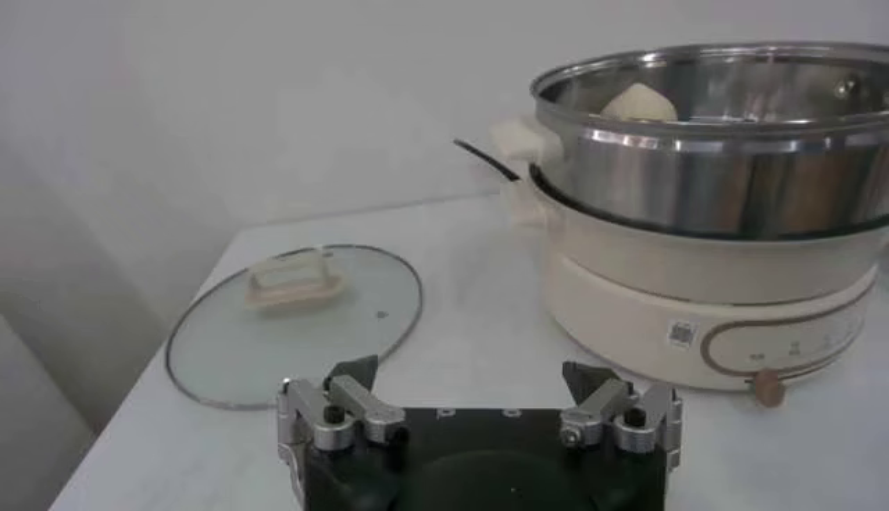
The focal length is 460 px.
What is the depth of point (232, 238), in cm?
72.9
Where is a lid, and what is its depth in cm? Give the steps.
Pixel: (320, 307)
Endpoints: (170, 377), (413, 268)
Size in the image = √((413 - 170)² + (377 - 268)²) = 266 px
True size ≈ 27.7 cm
Distance = focal length × true size / size in the image = 460 × 27.7 / 266 = 47.9 cm
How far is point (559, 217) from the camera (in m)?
0.37
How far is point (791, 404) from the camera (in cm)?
34.5
